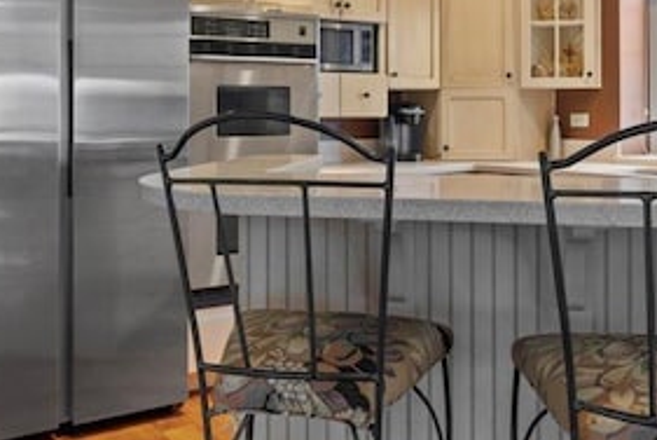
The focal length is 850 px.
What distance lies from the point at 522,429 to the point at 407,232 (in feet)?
1.43

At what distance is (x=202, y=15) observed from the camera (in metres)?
3.43

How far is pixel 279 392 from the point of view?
144 cm

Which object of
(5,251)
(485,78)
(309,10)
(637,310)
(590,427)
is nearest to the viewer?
(590,427)

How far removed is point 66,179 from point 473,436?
1830 mm

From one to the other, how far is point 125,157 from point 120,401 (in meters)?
0.89

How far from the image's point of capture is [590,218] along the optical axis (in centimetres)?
125

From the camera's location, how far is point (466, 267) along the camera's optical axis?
170 cm

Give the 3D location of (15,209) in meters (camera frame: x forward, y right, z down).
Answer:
(2.89, -1.07, -0.04)

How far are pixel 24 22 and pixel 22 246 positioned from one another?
0.77 metres

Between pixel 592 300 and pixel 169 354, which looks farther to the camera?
pixel 169 354

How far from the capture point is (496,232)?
1.67 metres

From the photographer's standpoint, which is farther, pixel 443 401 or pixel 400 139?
pixel 400 139

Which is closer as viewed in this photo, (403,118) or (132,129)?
(132,129)

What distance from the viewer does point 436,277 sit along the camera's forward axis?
173 centimetres

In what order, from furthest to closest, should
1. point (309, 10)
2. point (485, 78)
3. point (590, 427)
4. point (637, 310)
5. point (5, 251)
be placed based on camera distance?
point (485, 78)
point (309, 10)
point (5, 251)
point (637, 310)
point (590, 427)

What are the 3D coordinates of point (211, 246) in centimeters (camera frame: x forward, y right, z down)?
(347, -48, 10)

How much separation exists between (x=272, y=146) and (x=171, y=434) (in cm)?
125

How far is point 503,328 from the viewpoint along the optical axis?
1697 mm

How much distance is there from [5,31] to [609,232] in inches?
83.2

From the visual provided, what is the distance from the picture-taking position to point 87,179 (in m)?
3.03

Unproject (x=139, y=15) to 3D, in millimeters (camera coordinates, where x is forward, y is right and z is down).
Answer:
(3076, -704, -759)

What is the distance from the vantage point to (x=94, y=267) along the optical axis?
3082mm
